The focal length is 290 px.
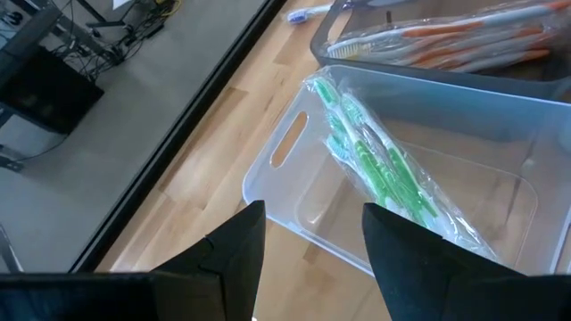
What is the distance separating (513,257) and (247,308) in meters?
0.214

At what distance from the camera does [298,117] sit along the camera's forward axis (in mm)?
268

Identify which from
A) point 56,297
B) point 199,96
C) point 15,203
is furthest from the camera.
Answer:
point 15,203

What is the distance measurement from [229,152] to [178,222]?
0.333 feet

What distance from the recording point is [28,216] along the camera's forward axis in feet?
6.361

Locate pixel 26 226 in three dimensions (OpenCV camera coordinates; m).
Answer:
(-1.728, 0.421, 1.888)

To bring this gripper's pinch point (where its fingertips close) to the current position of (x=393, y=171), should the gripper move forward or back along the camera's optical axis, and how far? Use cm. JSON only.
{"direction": "forward", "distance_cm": 10.0}

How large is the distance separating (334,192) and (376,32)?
0.490ft

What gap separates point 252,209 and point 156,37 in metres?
2.836

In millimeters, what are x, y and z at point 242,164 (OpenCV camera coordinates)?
(-54, 2, 339)

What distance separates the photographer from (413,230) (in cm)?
8.0

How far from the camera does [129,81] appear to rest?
2.291 m

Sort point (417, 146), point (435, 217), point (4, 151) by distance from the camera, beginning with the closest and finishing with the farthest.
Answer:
point (435, 217) → point (417, 146) → point (4, 151)

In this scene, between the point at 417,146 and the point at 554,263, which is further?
the point at 417,146

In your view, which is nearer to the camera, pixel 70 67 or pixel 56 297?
pixel 56 297

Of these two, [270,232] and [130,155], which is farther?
[130,155]

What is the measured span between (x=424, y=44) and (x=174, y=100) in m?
1.944

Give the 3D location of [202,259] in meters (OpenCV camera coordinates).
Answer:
(-0.019, 0.021, 0.064)

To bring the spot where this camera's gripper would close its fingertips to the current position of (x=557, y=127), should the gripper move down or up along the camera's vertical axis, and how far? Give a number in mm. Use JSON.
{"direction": "up", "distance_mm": 41}

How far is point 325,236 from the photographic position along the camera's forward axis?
0.263 meters

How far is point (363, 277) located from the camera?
0.235 meters

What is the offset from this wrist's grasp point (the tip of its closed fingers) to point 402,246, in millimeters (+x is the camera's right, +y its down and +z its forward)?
(20, 3, -34)

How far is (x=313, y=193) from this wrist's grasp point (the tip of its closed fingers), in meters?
0.178

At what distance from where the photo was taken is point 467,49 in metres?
0.258

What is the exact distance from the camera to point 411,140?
0.893 ft

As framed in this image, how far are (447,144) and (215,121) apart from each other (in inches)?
10.92

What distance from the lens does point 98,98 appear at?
2341mm
